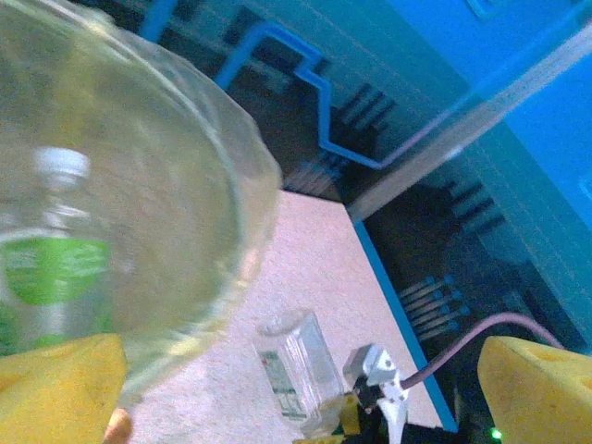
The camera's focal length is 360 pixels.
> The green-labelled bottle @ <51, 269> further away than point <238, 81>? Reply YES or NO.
NO
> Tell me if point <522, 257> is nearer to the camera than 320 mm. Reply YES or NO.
NO
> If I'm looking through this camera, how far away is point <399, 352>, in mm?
762 mm
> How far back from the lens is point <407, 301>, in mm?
881 mm
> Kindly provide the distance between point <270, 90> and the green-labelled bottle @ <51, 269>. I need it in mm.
435 mm
